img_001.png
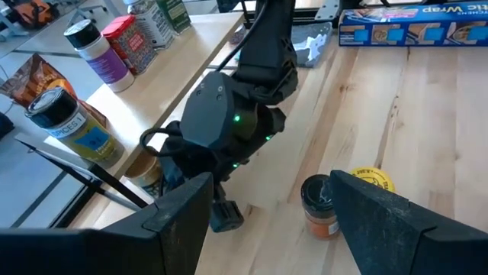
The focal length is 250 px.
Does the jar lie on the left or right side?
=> right
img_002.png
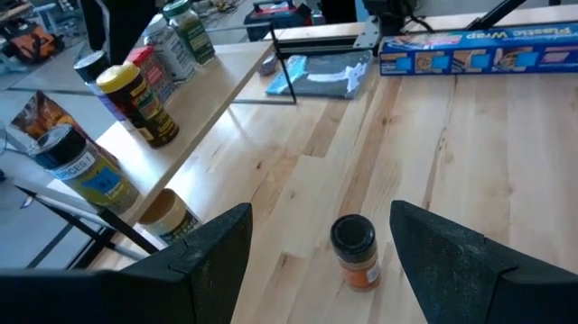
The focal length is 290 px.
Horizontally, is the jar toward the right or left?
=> left
